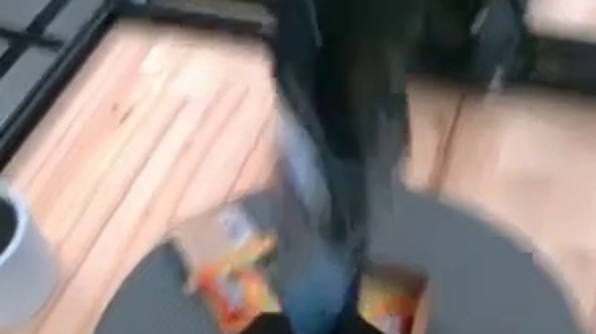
Query: Report the depth value at the blurred pale-blue sachet at <306, 259>. Use cm. Format: JSON
Result: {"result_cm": 8.9}
Query: Hey, which is nearer the camera, the point at <96, 253> or the point at <354, 8>? Format: JSON
Result: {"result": "point at <354, 8>"}
Query: Compared with the point at <455, 34>, is the point at <477, 269> farther from the camera? Format: JSON
Result: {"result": false}
Query: hey which is further back, the point at <151, 269> or the point at <100, 96>
Format: JSON
Result: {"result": "point at <100, 96>"}
